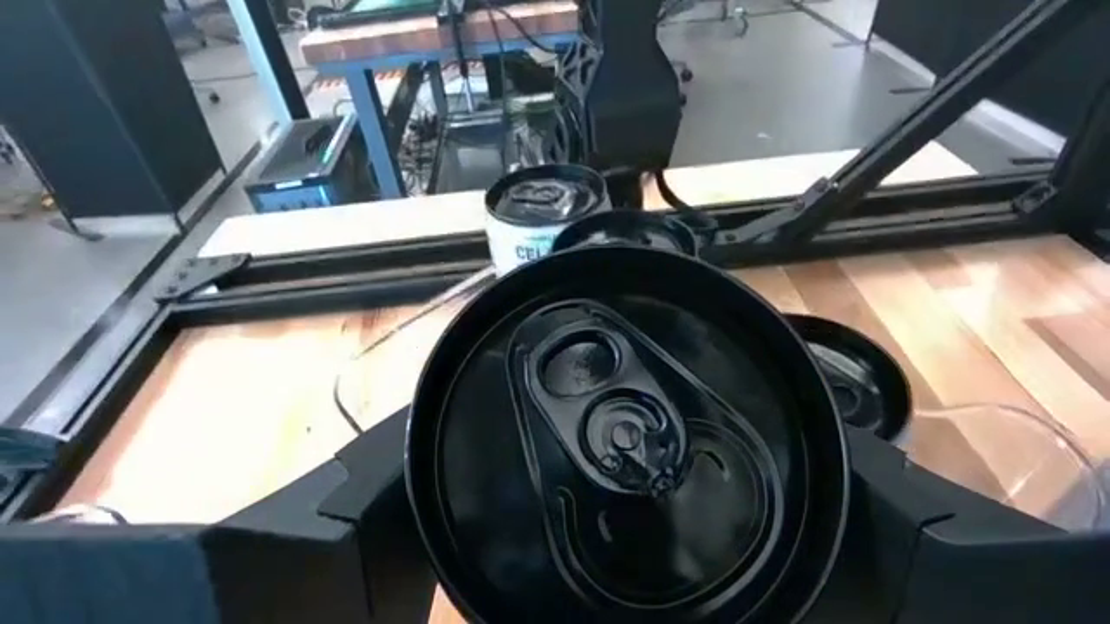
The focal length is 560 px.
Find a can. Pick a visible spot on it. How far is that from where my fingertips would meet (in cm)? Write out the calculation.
Where the fingertips would meet: pixel (610, 414), depth ≈ 11.0 cm
Can: pixel (545, 196), depth ≈ 26.4 cm
Ahead = object depth - fingertip depth = 26.4 - 11.0 = 15.4 cm
Right of the fingertips ≈ -1.6 cm
Down from the fingertips ≈ -7.5 cm
Total distance = √(ahead² + right² + down²) = √(15.4² + (-1.6)² + (-7.5)²) = 17.2 cm
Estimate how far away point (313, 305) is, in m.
0.464
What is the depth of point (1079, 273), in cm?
40.7
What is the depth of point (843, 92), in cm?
288.6
